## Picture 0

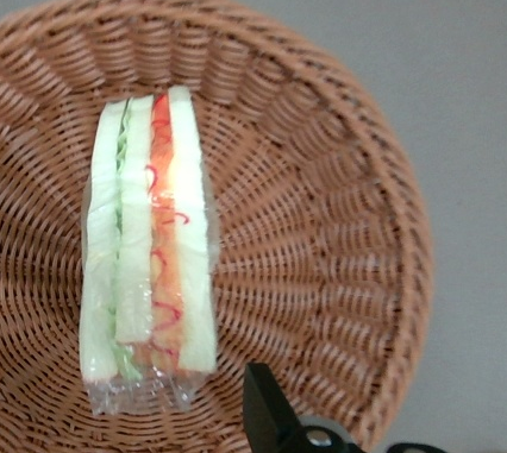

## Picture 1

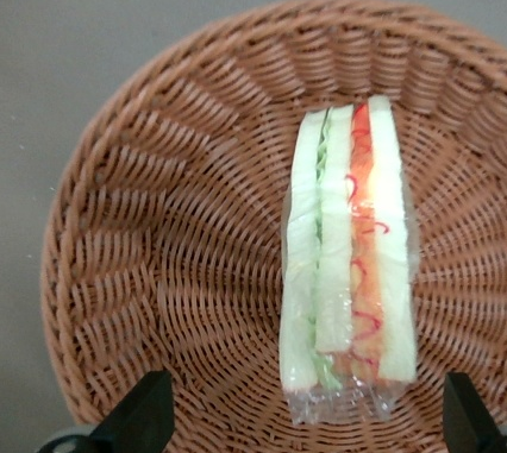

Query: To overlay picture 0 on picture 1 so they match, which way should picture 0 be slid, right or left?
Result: Right
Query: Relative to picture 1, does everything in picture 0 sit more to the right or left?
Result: Left
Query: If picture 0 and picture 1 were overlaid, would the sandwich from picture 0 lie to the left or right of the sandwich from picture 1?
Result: Left
